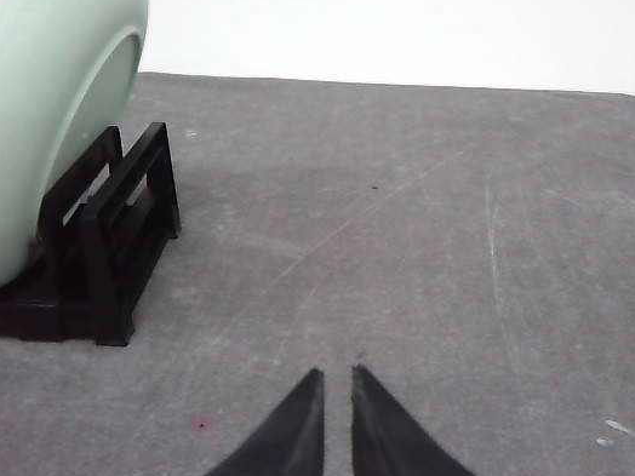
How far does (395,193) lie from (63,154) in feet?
0.84

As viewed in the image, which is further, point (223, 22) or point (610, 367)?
point (223, 22)

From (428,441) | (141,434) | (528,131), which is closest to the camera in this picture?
(428,441)

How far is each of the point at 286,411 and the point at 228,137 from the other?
1.493 ft

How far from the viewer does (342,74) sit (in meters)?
0.69

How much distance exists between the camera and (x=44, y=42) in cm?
20.8

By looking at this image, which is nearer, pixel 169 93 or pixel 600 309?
pixel 600 309

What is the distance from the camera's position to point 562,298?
329mm

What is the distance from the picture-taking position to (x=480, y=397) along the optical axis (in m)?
0.26

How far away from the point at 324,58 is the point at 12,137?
516 mm

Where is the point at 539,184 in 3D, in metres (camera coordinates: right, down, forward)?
(0.189, -0.045, 0.461)

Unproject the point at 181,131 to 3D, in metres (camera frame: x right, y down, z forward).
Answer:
(-0.131, -0.103, 0.538)

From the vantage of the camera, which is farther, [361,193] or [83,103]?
[361,193]

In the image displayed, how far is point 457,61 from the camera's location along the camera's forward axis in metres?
0.67

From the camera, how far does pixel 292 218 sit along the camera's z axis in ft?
1.33

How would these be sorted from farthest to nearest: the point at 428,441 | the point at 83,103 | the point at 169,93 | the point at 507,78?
the point at 507,78, the point at 169,93, the point at 83,103, the point at 428,441

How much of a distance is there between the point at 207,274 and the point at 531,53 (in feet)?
1.68

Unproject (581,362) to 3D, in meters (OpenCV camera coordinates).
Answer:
(0.139, 0.066, 0.283)

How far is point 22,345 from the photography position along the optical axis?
287 mm

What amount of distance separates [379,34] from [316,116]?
0.506 feet

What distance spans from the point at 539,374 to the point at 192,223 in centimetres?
24.9

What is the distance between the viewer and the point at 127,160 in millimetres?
300

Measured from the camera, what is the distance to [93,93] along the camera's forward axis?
28.0 centimetres
